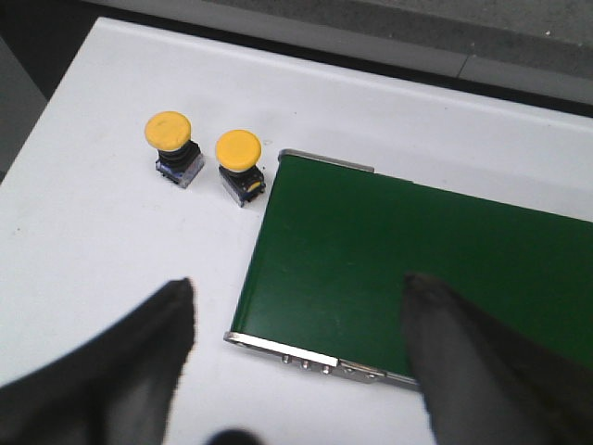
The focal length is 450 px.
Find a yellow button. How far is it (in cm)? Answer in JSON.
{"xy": [168, 130], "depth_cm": 37.9}
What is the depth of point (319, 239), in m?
0.347
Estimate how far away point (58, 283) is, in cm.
39.3
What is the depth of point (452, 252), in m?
0.346
